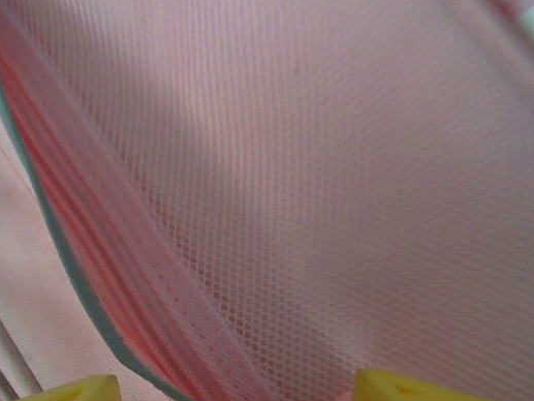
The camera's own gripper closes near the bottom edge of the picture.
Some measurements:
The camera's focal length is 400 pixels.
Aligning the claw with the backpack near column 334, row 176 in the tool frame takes 25 millimetres right and 42 millimetres up.
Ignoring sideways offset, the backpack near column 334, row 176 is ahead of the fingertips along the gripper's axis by 32 millimetres.
